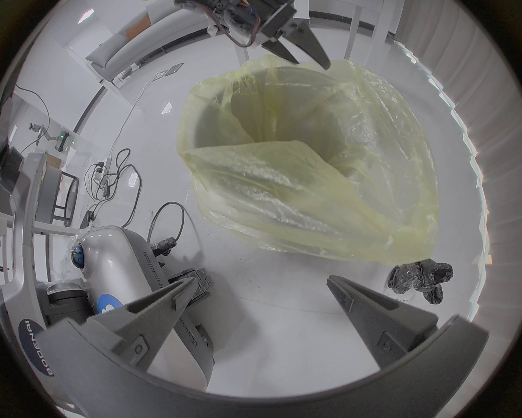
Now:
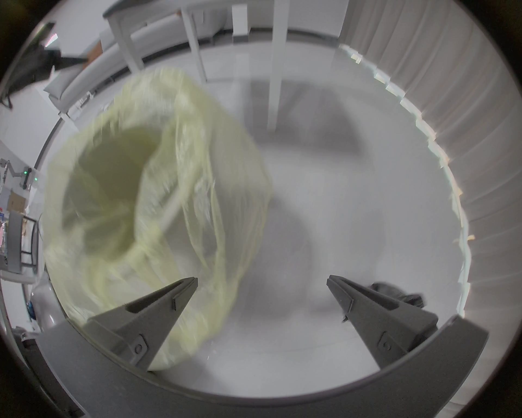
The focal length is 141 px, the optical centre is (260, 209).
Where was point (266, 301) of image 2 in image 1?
[332, 261]
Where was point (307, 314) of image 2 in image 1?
[360, 278]
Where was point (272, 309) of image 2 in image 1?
[335, 269]
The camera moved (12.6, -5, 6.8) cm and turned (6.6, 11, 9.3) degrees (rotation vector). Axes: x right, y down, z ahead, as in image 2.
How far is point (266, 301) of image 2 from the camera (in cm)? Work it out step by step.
Match in image 1: (332, 261)
Lens distortion: too large to triangulate
Depth ≈ 26.2 cm
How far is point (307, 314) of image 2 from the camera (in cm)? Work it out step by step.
Match in image 1: (360, 278)
Lens distortion: too large to triangulate
Depth ≈ 25.2 cm
